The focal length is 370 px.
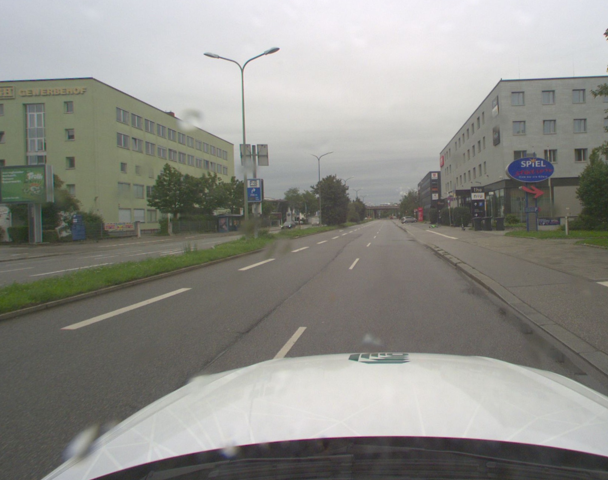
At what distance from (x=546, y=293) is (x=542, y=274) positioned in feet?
5.45

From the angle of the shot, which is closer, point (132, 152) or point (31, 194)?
point (31, 194)

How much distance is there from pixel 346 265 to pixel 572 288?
692 centimetres

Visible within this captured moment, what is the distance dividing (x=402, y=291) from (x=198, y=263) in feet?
24.9

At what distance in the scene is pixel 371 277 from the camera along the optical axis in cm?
918

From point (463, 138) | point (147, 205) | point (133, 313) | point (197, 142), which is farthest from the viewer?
point (197, 142)

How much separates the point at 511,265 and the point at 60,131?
54.4 m

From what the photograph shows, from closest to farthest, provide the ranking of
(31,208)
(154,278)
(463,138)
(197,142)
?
(154,278)
(31,208)
(463,138)
(197,142)

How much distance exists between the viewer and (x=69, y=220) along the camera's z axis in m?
34.3

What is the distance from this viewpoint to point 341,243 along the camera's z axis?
22036mm

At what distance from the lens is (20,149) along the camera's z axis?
166 ft

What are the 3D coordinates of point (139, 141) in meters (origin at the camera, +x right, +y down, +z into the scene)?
(-22.71, -14.09, 56.93)

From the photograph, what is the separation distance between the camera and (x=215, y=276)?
1082 cm

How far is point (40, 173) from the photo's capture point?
103ft

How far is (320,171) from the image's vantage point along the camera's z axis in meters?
49.1

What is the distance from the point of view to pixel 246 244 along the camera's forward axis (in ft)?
59.6

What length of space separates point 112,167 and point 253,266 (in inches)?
1810

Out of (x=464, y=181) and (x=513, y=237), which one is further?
(x=464, y=181)

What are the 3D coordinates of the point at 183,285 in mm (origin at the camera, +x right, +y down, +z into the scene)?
(-2728, 1025, 9456)

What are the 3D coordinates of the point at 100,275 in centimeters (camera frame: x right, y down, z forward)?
(-443, 76, 936)

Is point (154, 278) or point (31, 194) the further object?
point (31, 194)

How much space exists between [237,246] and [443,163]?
66.8m

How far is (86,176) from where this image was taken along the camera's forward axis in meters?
48.9
